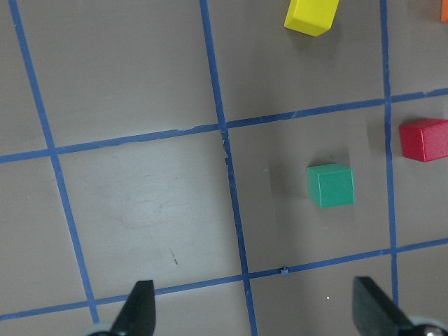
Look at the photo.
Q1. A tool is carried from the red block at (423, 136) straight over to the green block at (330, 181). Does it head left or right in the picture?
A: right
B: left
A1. B

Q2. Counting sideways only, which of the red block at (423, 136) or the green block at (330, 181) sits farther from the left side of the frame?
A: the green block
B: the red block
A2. B

